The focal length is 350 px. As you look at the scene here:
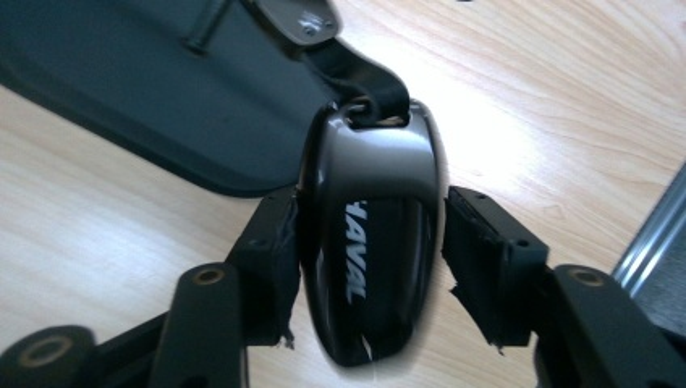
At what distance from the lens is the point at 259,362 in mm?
313

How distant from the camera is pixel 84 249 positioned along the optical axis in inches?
11.50

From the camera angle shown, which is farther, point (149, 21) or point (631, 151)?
point (631, 151)

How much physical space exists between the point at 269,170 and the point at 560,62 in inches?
10.06

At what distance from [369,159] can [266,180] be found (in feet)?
0.710

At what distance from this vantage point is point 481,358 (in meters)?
0.321

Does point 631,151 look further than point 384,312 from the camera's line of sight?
Yes

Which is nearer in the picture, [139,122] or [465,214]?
[465,214]

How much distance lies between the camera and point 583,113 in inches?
11.57

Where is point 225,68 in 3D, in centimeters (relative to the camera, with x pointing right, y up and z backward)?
(-9.2, 9.9, -27.6)

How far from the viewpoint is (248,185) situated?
11.37 inches

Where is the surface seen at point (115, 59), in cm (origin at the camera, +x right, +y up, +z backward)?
(-17.7, 10.5, -27.3)

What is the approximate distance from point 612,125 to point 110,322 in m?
0.462

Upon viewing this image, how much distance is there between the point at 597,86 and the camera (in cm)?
29.1

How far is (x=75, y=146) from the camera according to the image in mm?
281

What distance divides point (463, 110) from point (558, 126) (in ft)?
0.275

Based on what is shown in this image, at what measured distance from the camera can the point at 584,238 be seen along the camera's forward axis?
0.309m
